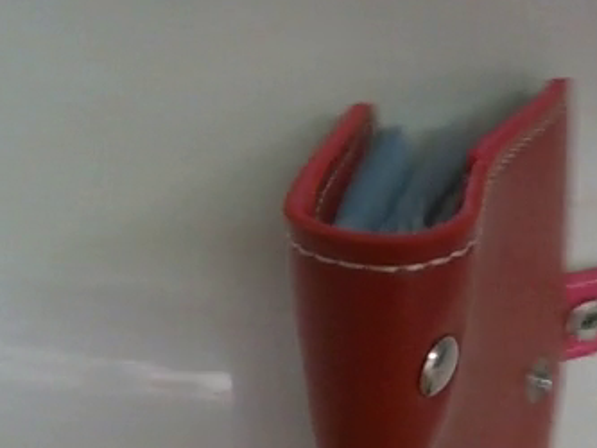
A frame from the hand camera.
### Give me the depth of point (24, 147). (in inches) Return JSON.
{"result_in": 4.7}

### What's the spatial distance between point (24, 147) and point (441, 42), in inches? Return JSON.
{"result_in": 2.9}

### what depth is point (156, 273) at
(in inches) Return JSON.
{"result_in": 5.1}

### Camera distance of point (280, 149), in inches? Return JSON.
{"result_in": 5.1}

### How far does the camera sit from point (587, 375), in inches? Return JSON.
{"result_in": 6.3}

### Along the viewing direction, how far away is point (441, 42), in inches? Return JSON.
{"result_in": 5.1}

